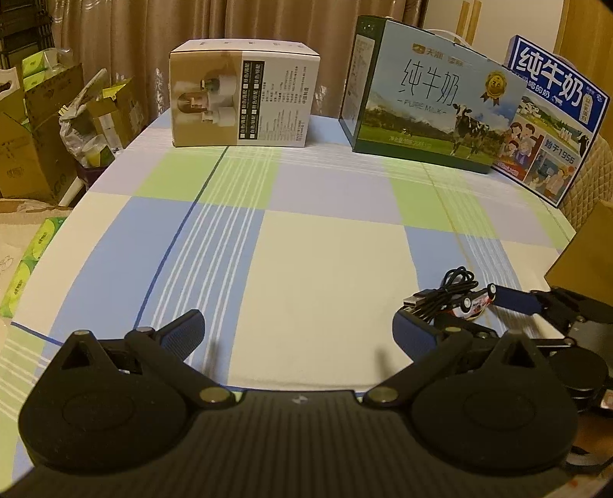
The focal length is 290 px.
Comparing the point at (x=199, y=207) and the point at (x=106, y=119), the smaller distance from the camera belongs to the point at (x=199, y=207).
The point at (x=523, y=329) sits 0.212 m from the camera.
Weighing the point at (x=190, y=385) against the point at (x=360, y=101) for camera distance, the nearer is the point at (x=190, y=385).
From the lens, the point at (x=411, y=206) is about 0.318 m away.
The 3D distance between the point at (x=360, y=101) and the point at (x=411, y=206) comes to 0.159 m.
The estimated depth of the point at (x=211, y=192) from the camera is 0.281 m.
